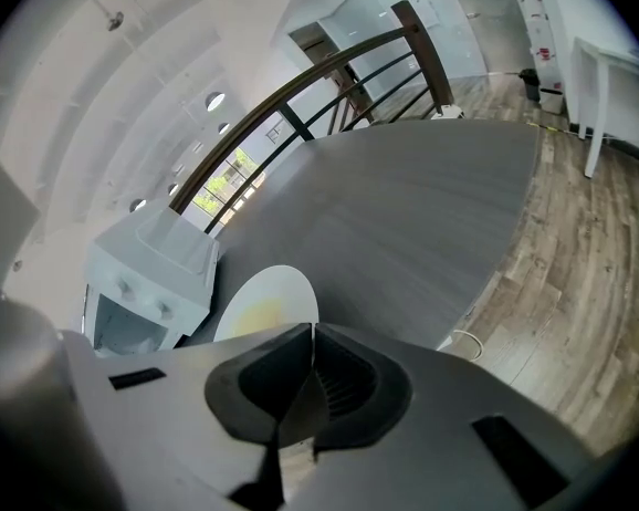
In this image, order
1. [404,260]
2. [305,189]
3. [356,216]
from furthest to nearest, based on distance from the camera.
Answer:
[305,189] > [356,216] > [404,260]

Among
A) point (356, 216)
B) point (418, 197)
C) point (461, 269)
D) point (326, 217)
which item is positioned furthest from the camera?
point (326, 217)

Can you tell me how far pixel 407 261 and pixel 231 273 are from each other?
0.366 metres

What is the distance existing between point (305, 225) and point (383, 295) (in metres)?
0.179

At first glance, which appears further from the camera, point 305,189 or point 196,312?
point 305,189

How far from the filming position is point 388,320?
126mm

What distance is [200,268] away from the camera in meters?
0.350

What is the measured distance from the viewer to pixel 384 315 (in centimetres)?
13.0

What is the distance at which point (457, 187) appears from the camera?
0.454 feet

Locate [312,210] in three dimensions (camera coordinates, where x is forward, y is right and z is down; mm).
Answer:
(289, -13, -79)

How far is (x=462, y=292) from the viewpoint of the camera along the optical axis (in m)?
0.099

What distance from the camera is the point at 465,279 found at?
10.2 centimetres

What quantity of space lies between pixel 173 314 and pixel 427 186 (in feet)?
1.499

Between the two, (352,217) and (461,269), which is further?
(352,217)

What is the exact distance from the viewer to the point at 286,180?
0.494m

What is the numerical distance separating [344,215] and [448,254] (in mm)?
142

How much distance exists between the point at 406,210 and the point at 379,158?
0.142 m

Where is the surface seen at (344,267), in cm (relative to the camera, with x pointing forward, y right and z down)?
(18.1, 2.7, 1.3)

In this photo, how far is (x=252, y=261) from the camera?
0.329 meters

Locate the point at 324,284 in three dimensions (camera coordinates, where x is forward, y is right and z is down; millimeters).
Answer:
(184, 6, 33)

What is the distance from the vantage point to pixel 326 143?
0.477 meters

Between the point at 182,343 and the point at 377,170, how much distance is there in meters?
0.587

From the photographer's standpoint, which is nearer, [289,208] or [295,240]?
[295,240]
